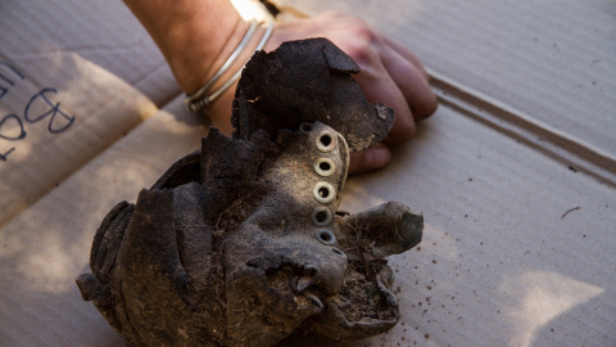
How big is the silver bangle bracelet seen at (209, 99) along its longest side? (Unit: cm)
Answer: Roughly 6.3 cm.
Estimate the distance from the camera to the silver bangle bracelet seen at (209, 99). (Unit: cm)
Answer: Roughly 48.8 cm.
